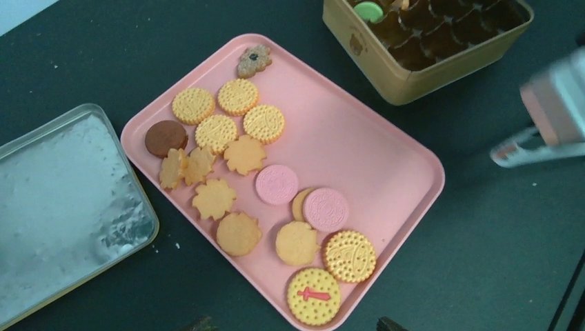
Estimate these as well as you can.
Tell me the distance between the camera and the spot at pixel (315, 90). [mm] Number only.
359
I need to know if the spot at pixel (338, 314) is closer than 200 millimetres to the camera. True or false?
False
How far is the spot at pixel (170, 73) from the spot at pixel (314, 115)? [mm] Number only.
192
